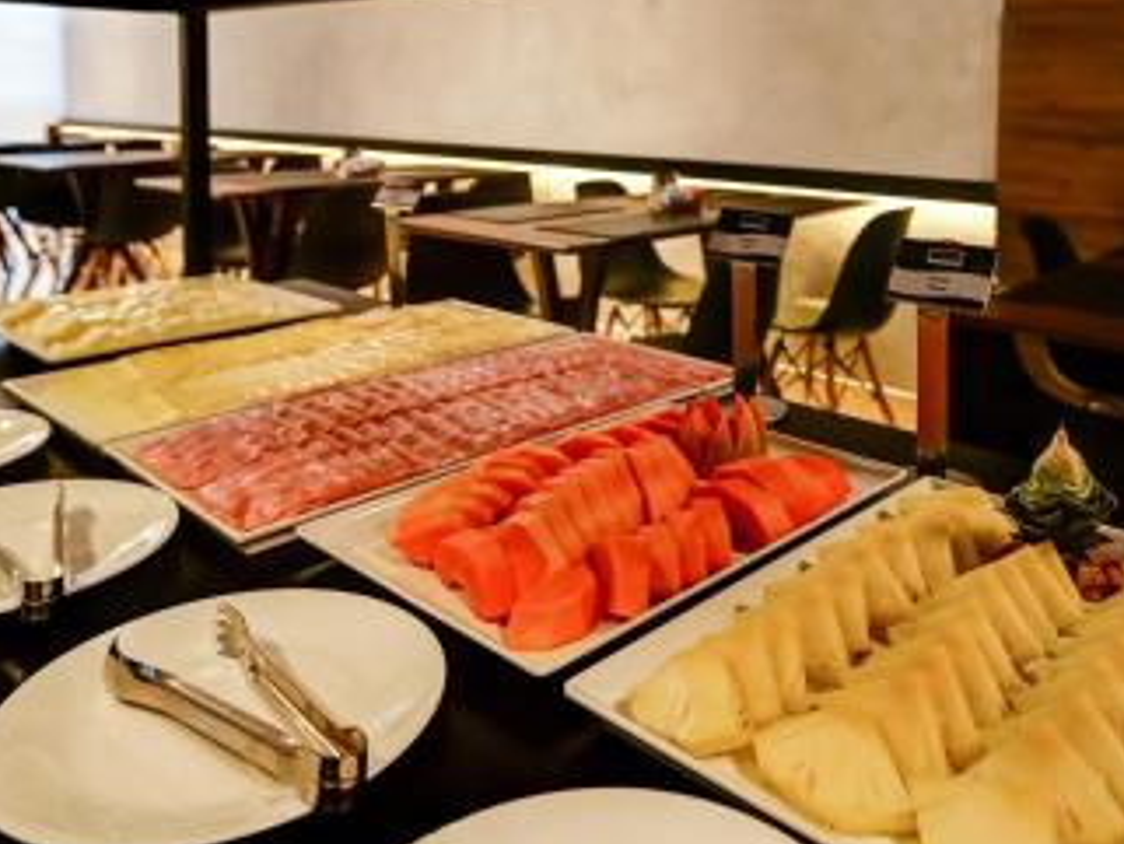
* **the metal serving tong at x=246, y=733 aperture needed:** 6.0 centimetres
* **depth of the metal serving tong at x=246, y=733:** 88.5 centimetres
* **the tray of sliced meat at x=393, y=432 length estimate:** 54.3 centimetres
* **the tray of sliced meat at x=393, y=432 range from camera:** 143.7 centimetres
